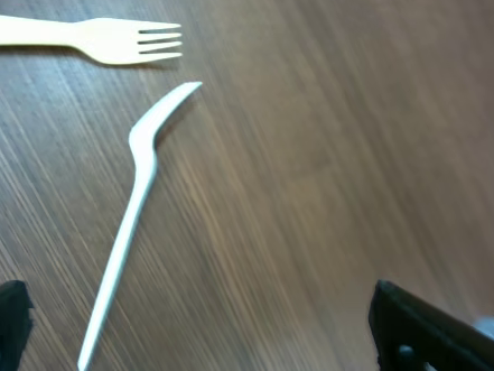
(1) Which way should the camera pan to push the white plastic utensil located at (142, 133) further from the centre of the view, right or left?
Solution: right
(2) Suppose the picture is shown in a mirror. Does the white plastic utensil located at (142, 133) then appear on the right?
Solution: yes
